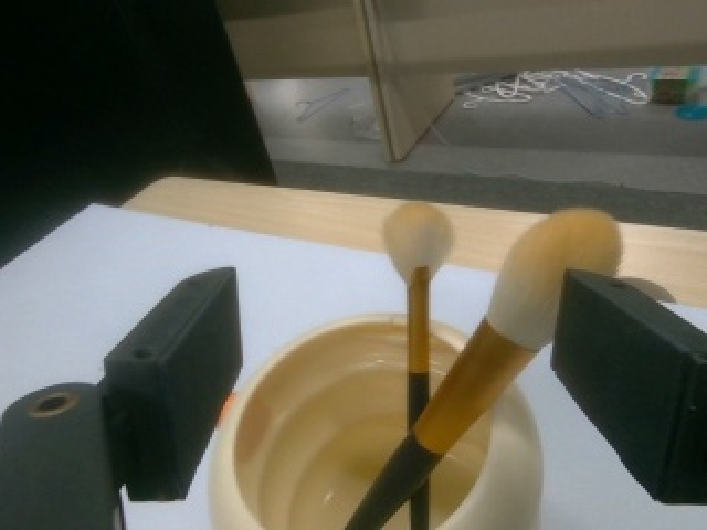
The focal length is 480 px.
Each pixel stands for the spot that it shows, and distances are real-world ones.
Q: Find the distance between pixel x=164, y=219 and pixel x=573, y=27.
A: My estimate is 51.0 inches.
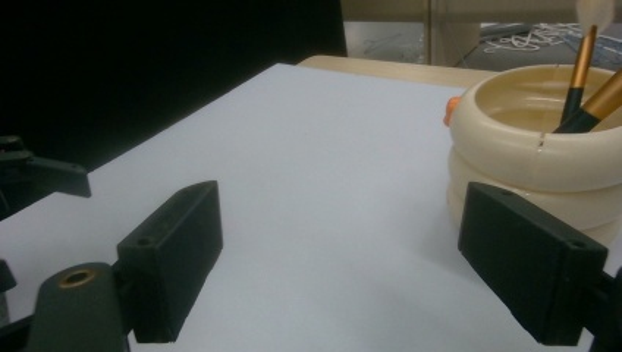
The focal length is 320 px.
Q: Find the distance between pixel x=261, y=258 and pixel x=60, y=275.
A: My estimate is 8.3 inches.
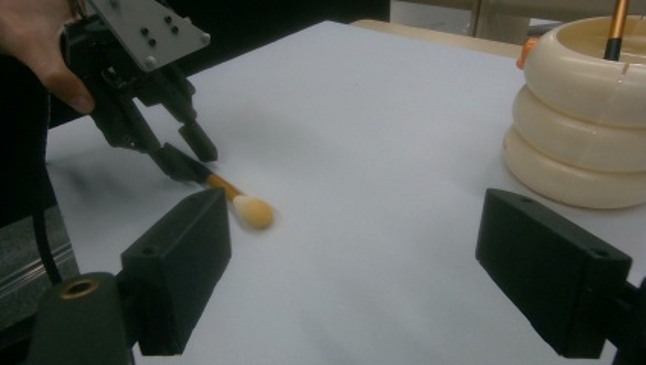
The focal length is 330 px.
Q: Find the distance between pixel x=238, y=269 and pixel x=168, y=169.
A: My estimate is 4.9 inches.
